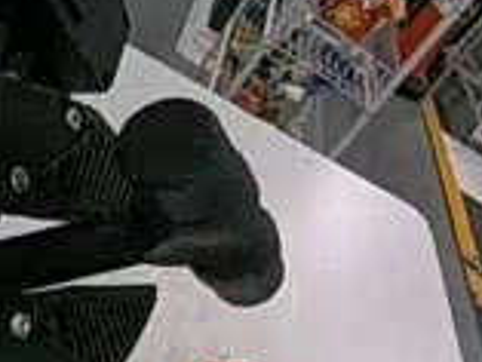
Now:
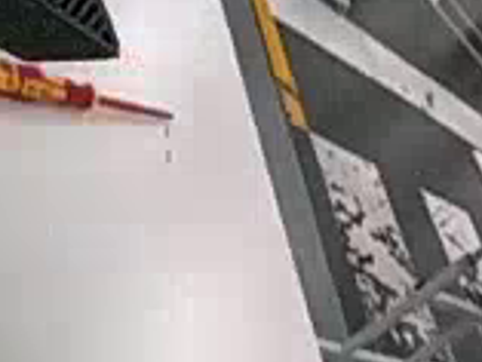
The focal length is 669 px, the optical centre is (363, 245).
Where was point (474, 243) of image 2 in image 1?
out of view
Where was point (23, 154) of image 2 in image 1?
out of view
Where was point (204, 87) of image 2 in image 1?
[415, 347]
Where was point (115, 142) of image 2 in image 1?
out of view
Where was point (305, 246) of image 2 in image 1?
out of view
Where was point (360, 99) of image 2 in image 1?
out of view
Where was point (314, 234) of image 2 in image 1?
out of view
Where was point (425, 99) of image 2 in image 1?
out of view
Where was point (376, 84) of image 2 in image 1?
out of view
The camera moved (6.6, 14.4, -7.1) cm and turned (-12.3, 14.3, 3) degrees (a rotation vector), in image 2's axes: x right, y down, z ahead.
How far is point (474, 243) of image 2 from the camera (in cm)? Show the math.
Same point in image 1: out of view, so can't triangulate
Depth by eye ≈ 326.5 cm
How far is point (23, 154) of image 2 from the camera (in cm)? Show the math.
Same point in image 1: out of view, so can't triangulate
Depth by eye ≈ 53.0 cm
